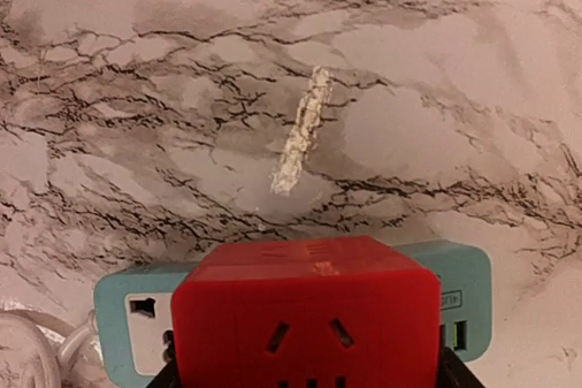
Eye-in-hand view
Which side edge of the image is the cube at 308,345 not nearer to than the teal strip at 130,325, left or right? Left
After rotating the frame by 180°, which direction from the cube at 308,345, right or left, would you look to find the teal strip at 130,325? Right
